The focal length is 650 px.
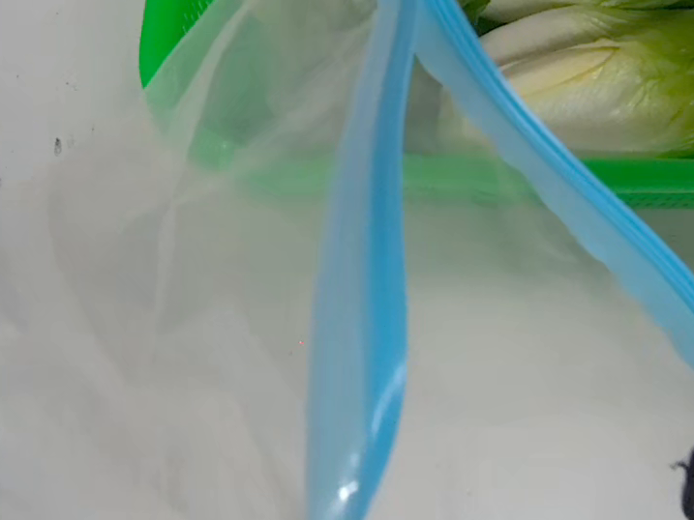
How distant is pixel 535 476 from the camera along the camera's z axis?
1.123 ft

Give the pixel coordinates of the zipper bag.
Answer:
[35,425]

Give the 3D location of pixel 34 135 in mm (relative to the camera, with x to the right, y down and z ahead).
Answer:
(-187, -70, 372)

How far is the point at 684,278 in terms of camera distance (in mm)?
134

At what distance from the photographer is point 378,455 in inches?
3.37

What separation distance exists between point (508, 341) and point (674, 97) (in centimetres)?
14.2

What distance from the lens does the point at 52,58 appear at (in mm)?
392

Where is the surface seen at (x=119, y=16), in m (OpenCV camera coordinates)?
(-0.150, -0.151, 0.408)

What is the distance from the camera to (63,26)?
401 millimetres

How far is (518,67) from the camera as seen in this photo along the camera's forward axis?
320mm

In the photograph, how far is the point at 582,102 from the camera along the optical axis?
0.317m

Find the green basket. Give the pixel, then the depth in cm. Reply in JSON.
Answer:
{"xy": [689, 183], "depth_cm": 29.6}

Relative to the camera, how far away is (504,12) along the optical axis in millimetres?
377
